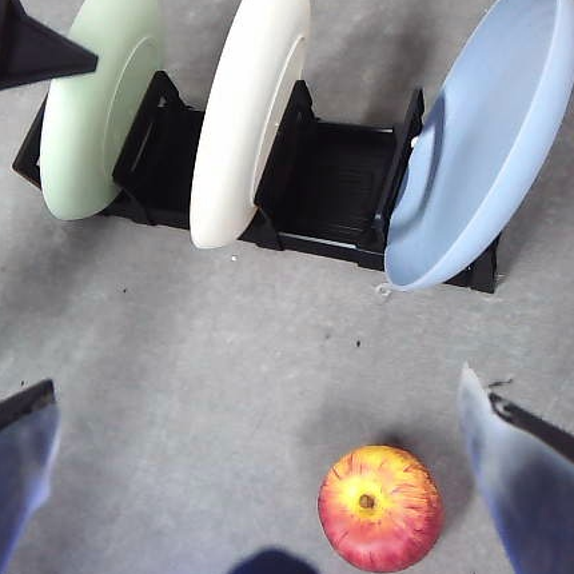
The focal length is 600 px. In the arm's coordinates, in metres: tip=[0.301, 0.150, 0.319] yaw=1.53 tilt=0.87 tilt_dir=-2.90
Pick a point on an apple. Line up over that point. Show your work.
Apple: pixel (381, 507)
Going straight down, the gripper lands at: (396, 507)
Gap right in the picture ≈ -0.009 m
Gap up in the picture ≈ 0.000 m
Picture right, in the arm's axes = (cos(yaw), sin(yaw)) = (cos(1.53), sin(1.53)) = (0.041, 0.999)
Picture up, in the arm's axes = (-sin(yaw), cos(yaw)) = (-0.999, 0.041)
Move = gap right × picture right + gap up × picture up = -0.009 × (0.041, 0.999) + 0.000 × (-0.999, 0.041) = (0.000, -0.009) m
New position = tip + move = (0.301, 0.150) + (0.000, -0.009) = (0.301, 0.141) m
Length of the move = √(0.000² + (-0.009)²) = 0.009 m
Lined up to begin with (within 0.02 m)? 0.009 < 0.02, so yes
